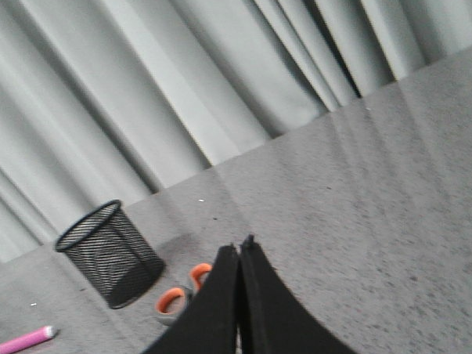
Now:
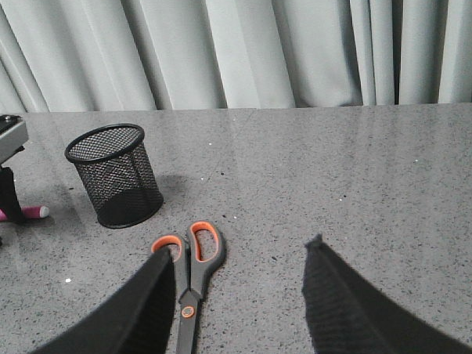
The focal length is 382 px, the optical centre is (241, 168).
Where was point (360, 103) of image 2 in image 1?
[327, 112]
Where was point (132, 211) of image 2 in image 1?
[134, 282]
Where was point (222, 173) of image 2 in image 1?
[215, 218]
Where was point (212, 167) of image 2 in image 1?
[205, 217]
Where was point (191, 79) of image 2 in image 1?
[170, 153]
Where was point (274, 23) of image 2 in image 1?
[220, 75]
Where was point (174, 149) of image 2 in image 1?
[171, 218]
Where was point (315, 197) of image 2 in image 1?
[301, 200]
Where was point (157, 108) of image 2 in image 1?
[152, 193]
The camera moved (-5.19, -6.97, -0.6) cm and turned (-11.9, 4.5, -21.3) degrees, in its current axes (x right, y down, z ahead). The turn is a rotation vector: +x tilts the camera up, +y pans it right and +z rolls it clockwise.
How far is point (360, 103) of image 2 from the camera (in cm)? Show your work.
Match in image 1: (327, 112)
Lens distortion: small
Corrected for the turn = (327, 112) rotated by (11.9, -4.5, 21.3) degrees = (329, 62)
Disparity in y = 62 - 103 = -41 px
Pixels from centre = 62 - 168 = -106 px
Depth = (focal length * move down - pixels from centre * move ahead) / disparity = (382 * (-6.97) - (-106) * (-0.6)) / (-41) = (-2662.54 - 63.6) / (-41) = -2726.14 / (-41) = 66.5 cm
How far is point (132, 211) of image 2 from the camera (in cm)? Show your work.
Match in image 1: (134, 282)
Lens distortion: small
Corrected for the turn = (134, 282) rotated by (11.9, -4.5, 21.3) degrees = (85, 152)
Disparity in y = 152 - 211 = -59 px
Pixels from centre = 152 - 168 = -16 px
Depth = (focal length * move down - pixels from centre * move ahead) / disparity = (382 * (-6.97) - (-16) * (-0.6)) / (-59) = (-2662.54 - 9.6) / (-59) = -2672.14 / (-59) = 45.3 cm
